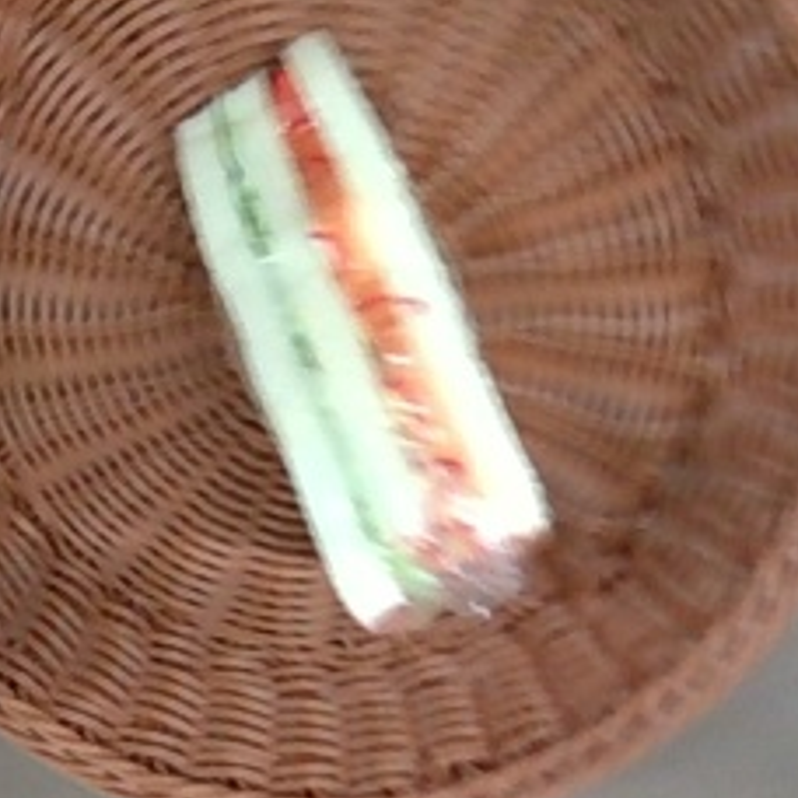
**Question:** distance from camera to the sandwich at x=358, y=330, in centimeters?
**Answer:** 31 cm.

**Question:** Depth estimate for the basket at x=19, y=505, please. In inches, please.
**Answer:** 16 in.

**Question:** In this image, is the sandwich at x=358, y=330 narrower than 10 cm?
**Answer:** Yes.

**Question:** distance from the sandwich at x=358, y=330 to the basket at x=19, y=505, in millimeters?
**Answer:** 146 mm.

